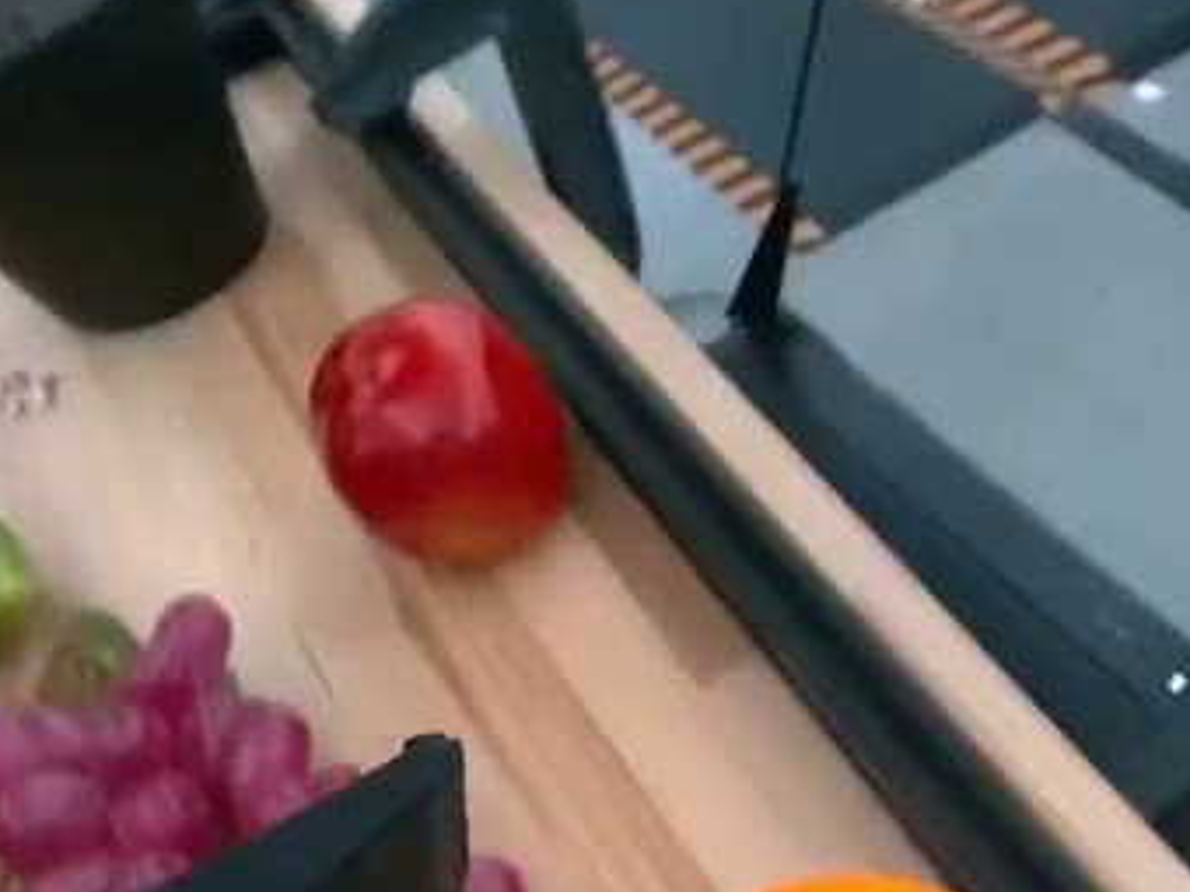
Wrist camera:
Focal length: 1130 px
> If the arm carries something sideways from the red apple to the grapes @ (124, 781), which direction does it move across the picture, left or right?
left
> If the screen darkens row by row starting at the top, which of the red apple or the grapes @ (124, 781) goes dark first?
the red apple
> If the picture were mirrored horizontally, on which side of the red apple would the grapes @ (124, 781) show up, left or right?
right
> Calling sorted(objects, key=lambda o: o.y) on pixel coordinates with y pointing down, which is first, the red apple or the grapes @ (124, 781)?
the red apple
